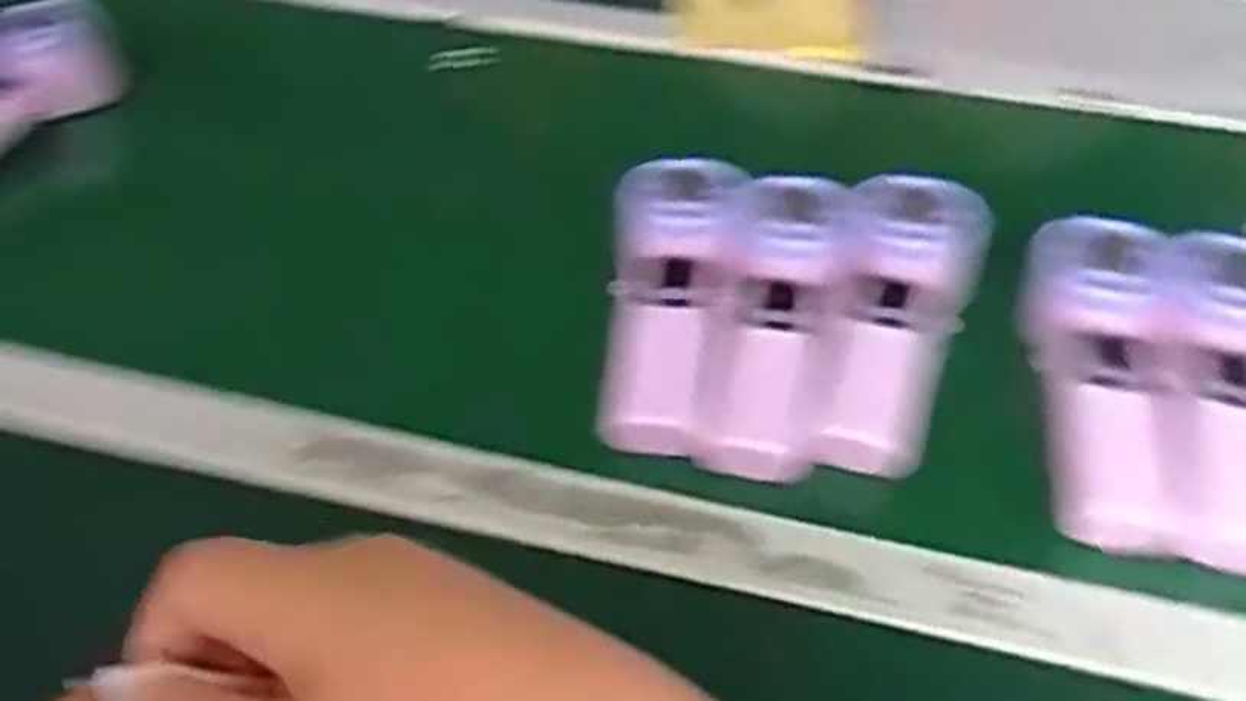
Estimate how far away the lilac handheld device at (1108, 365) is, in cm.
50.8
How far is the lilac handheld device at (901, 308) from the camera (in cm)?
53.5
